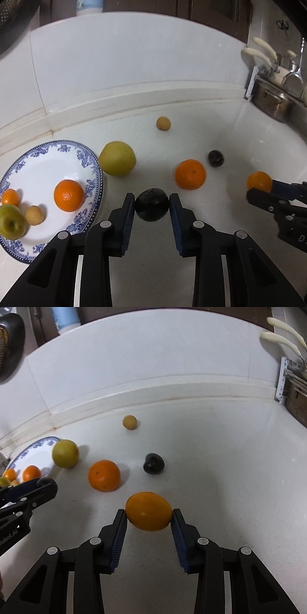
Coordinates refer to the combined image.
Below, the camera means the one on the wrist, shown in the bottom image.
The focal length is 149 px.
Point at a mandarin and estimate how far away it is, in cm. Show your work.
Position in the image: (149, 511)
Edges: (126, 500), (169, 522)
Apparent size = √((169 - 126)² + (522 - 500)²) = 48 px
Actual size ≈ 3.6 cm
Distance from the camera = focal length × actual size / apparent size = 149 × 3.6 / 48 = 11.2 cm
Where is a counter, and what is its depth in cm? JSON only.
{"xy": [243, 488], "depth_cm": 15.9}
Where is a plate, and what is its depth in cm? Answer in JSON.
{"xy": [33, 449], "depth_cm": 29.7}
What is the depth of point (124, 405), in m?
0.34
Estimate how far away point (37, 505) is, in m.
0.12
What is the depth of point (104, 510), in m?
0.17
